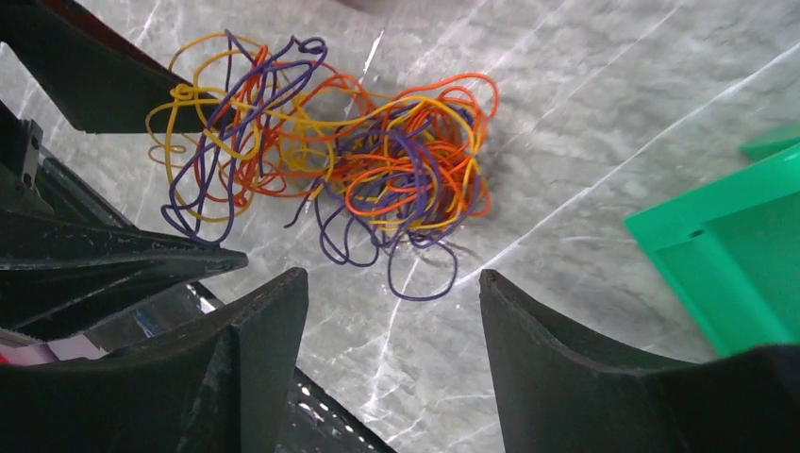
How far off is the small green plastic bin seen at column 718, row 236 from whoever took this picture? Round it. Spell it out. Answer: Fourteen centimetres.
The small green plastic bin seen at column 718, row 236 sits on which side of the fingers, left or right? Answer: Right.
